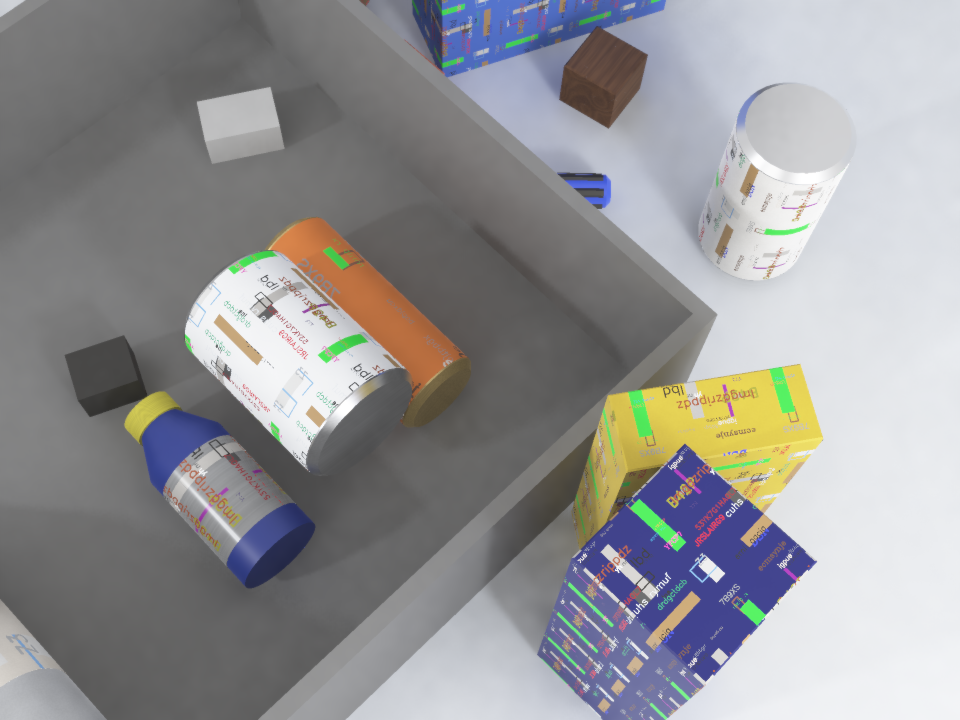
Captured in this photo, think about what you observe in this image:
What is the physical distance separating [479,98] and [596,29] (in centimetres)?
8.8

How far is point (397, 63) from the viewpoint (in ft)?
2.34

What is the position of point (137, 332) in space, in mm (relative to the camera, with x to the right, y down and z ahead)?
(-206, -17, 761)

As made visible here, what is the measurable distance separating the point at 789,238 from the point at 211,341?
13.16 inches

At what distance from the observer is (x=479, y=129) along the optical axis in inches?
27.17

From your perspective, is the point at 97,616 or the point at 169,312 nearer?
the point at 97,616

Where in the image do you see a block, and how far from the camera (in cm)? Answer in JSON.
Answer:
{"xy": [106, 376], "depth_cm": 72.1}

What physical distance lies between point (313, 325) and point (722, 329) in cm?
26.3

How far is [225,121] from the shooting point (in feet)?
2.60

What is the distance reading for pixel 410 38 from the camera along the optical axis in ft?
2.81

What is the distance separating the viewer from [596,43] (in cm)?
81.0

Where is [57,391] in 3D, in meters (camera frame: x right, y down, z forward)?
(-0.248, 0.019, 0.745)

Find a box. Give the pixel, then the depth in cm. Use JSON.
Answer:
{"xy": [668, 592], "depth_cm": 49.7}

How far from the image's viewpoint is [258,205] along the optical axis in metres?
0.80

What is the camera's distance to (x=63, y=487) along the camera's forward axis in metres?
0.72

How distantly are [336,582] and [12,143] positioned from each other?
1.103ft

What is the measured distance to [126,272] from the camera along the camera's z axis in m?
0.78

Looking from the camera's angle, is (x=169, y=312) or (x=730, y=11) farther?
(x=730, y=11)

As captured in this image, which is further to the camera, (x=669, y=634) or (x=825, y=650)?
(x=825, y=650)
